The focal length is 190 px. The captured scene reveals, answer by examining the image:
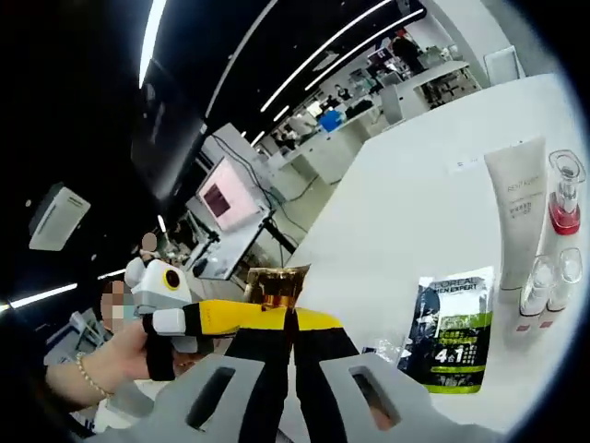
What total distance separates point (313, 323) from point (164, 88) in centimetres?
65.1

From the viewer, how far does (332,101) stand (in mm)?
4822

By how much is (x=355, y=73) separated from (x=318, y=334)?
19.352ft

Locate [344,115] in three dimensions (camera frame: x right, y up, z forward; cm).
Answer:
(72.1, 144.9, 230.4)

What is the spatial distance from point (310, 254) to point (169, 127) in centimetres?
58.1

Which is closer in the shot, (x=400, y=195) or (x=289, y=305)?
(x=289, y=305)

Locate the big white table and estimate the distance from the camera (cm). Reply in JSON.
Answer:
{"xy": [433, 194], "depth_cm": 33.6}

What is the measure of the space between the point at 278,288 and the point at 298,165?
389.0 centimetres

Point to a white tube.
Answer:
(518,208)

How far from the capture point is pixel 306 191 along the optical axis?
3.859 meters

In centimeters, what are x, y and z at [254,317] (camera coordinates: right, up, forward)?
(-1.9, -5.1, 9.4)

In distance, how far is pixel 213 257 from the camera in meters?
0.728

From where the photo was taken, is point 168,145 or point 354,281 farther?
point 168,145

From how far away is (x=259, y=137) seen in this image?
5.200 meters

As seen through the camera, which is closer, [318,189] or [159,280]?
[159,280]

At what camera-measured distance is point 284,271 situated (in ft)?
0.430

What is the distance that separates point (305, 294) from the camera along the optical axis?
0.414 metres

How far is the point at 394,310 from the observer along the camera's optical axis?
0.237 meters

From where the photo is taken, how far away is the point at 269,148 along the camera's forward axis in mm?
5233
